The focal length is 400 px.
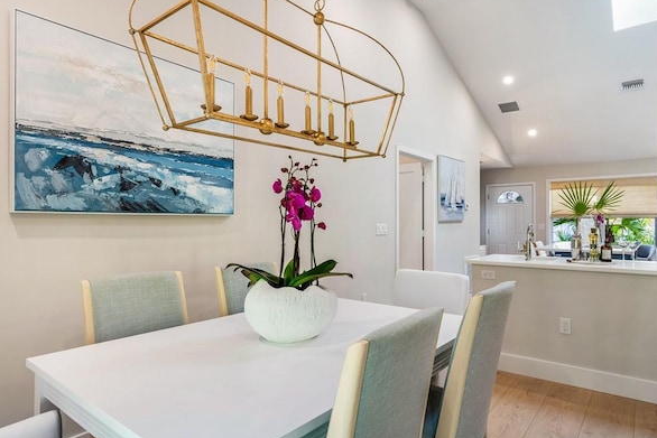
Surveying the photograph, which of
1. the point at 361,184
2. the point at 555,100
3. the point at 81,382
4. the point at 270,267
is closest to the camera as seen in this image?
the point at 81,382

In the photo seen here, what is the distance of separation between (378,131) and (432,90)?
1.42 m

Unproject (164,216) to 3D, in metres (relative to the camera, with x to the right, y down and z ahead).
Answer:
(-0.95, -0.01, 2.36)

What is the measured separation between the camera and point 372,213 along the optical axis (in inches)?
156

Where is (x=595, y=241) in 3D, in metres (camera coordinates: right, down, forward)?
(2.03, 0.17, 3.01)

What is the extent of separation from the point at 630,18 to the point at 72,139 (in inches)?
218

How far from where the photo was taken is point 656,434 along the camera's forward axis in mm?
2168

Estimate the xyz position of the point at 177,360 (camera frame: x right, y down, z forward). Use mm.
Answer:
(-485, 455, 1318)

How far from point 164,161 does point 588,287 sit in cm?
296

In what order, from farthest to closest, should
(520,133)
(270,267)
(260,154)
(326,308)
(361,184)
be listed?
1. (520,133)
2. (361,184)
3. (260,154)
4. (270,267)
5. (326,308)

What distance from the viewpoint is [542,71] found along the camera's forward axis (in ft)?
16.9

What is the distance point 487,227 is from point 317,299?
26.1 ft

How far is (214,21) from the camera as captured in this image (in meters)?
2.63

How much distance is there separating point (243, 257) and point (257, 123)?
167 centimetres

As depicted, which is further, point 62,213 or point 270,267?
point 270,267

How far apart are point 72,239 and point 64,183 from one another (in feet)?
0.92

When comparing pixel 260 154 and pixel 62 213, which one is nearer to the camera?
pixel 62 213

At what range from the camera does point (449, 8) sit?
4.63 m

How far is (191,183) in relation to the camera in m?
2.43

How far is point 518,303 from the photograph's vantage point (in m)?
3.16

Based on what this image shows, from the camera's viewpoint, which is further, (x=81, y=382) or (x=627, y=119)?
(x=627, y=119)

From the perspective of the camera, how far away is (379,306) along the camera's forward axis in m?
2.14

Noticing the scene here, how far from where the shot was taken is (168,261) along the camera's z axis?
2386 millimetres
